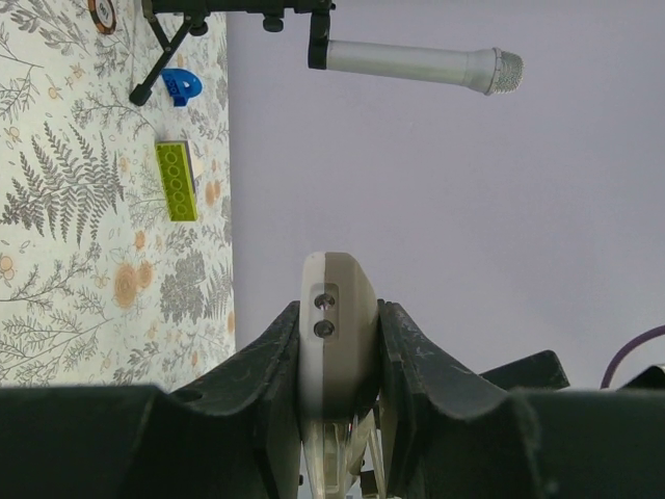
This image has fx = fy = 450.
The point at (129, 66) or the point at (486, 327), which one's closer?
Answer: The point at (129, 66).
What distance separates the point at (309, 138) from the camera, in inches?
Answer: Around 32.8 inches.
Guess how far the point at (258, 222) is from the lens. [inches]
Answer: Around 33.3 inches.
In this picture, how far from the camera is the point at (475, 173), in inches?
Answer: Around 31.8 inches.
Any idea how far the point at (70, 89) is from the point at (129, 66), in inches?
Answer: Around 4.4 inches.
